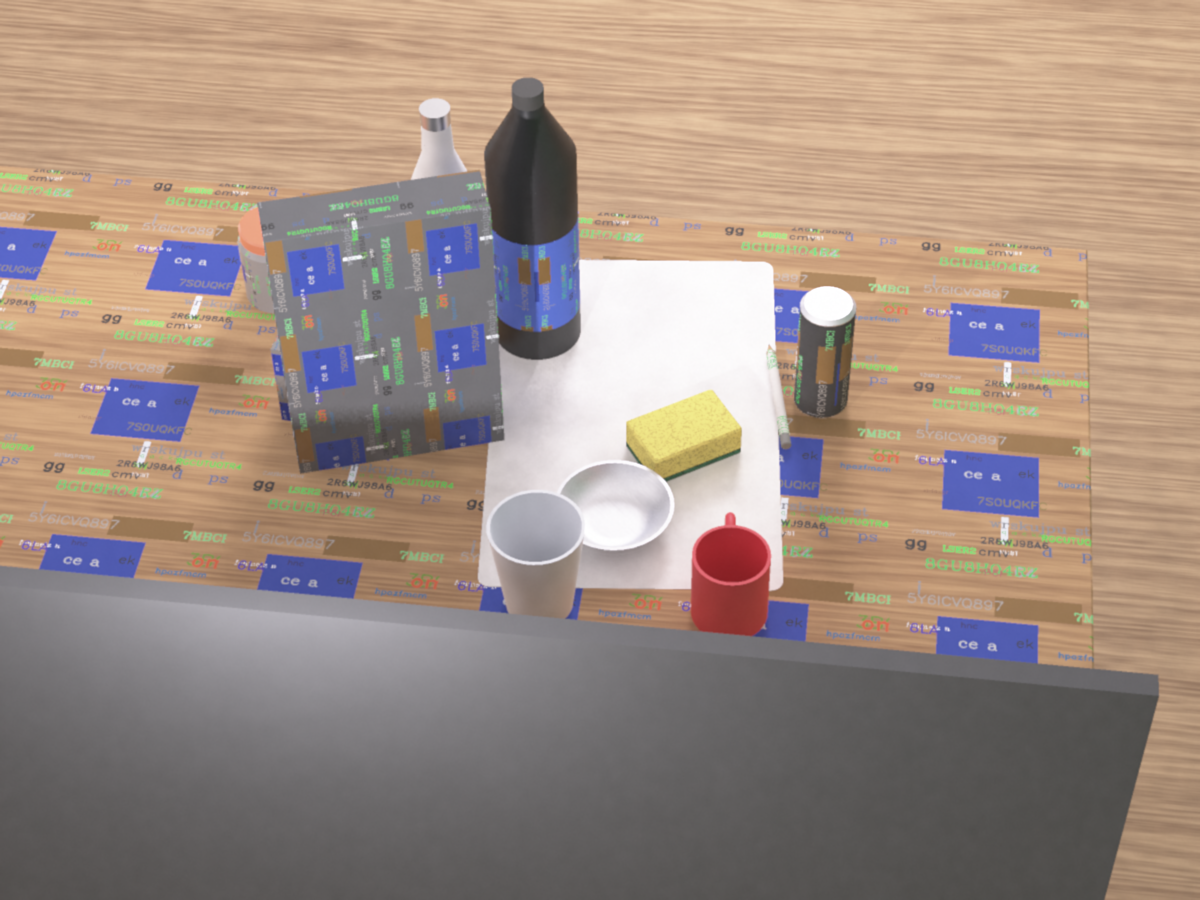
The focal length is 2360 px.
i need the depth for the bowl located at (619, 504)
Tell me briefly.
Answer:
Around 2.23 m.
Estimate the true distance between the can located at (824, 352) and pixel (580, 133). Tell me briefly.
Answer:
The distance is about 1.47 m.
Distance from the sponge located at (684, 436) to the mug located at (730, 580)? Tell me briefly.
Answer:
Approximately 0.16 m.
